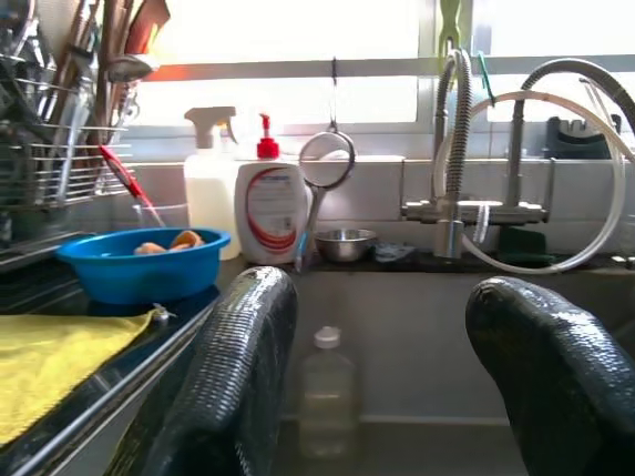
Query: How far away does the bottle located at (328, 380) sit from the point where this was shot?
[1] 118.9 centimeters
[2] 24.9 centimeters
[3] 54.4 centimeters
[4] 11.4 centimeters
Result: [3] 54.4 centimeters
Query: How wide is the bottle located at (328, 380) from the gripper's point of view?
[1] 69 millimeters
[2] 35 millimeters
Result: [1] 69 millimeters
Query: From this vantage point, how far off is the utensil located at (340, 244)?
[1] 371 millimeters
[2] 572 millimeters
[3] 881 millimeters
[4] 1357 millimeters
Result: [2] 572 millimeters
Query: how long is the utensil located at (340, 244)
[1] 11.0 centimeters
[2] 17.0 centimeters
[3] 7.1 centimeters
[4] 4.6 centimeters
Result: [3] 7.1 centimeters
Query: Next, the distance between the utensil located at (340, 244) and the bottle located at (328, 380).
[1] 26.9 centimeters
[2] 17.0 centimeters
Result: [2] 17.0 centimeters
